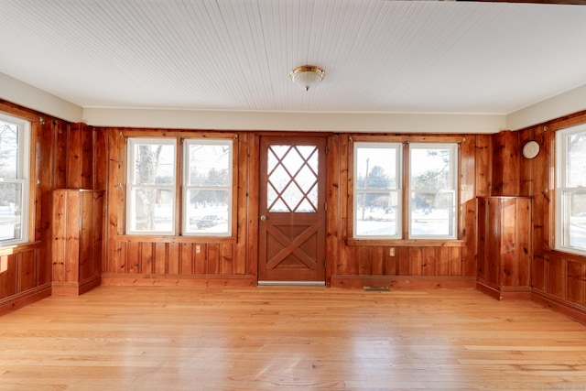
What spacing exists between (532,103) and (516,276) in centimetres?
220

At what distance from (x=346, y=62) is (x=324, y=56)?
0.24 meters

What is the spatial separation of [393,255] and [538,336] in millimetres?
1757

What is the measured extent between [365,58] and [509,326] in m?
3.02

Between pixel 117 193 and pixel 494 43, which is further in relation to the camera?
pixel 117 193

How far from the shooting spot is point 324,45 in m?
2.25

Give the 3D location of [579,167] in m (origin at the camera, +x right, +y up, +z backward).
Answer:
(3.28, 0.33, -3.25)

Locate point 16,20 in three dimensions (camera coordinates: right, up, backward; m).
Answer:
(-1.93, 1.22, -1.98)

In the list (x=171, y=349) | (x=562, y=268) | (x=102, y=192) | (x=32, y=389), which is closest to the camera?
(x=32, y=389)

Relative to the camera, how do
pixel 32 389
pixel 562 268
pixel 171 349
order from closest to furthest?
pixel 32 389, pixel 171 349, pixel 562 268

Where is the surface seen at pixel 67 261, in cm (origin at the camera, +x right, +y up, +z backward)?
(-293, -86, -368)

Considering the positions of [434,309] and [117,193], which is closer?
[434,309]

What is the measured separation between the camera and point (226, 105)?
3830mm

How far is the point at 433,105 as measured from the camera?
12.2 ft

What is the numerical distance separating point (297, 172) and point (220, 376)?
2788 millimetres

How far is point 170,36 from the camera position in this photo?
2170 mm

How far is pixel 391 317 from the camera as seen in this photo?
3.10 metres

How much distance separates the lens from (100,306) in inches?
131

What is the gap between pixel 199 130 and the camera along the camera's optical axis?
13.6 ft

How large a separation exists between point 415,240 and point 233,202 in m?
2.73

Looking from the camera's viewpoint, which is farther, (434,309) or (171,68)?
(434,309)

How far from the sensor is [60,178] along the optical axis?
148 inches

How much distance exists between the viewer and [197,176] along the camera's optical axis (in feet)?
13.9
